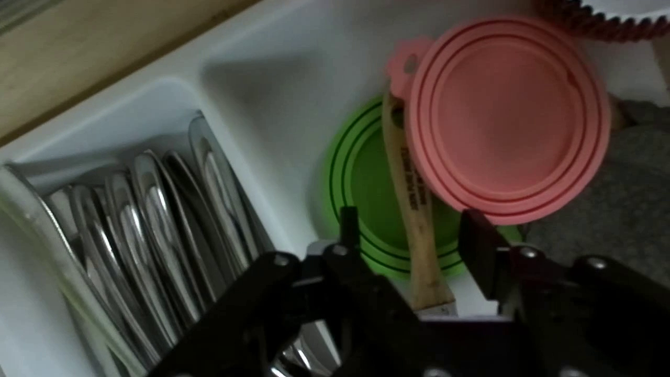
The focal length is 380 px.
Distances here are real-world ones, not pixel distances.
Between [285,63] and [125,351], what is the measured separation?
0.148m

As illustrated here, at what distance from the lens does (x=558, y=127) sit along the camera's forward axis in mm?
163

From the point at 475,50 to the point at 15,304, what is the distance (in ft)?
0.739

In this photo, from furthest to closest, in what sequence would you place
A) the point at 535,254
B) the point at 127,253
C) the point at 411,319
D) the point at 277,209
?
the point at 127,253 > the point at 277,209 > the point at 535,254 > the point at 411,319

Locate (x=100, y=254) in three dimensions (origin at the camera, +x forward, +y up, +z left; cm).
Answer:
(17.3, -2.9, 10.7)

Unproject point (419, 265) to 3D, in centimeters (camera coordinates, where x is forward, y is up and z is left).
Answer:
(17.7, -3.5, -3.8)

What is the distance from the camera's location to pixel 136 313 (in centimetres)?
17.3

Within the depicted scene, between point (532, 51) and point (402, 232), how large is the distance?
96 millimetres

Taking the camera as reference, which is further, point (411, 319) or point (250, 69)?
point (250, 69)

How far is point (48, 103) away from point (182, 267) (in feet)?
0.282

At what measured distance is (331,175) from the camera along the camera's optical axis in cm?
18.4

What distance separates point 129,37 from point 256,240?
93mm

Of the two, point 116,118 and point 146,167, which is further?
point 146,167

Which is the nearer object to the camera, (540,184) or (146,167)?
(540,184)

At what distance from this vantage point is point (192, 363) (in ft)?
0.261

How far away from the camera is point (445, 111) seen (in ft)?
0.544

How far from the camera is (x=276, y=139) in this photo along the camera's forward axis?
0.624 ft

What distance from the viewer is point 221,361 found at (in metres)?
0.081

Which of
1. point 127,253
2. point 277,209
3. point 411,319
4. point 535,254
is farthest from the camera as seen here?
point 127,253

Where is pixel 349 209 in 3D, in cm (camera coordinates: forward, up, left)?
(15.8, -0.8, -0.5)

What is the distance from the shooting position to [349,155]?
185 mm

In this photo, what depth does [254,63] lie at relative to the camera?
17.0 centimetres

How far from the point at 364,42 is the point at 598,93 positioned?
10.4 cm
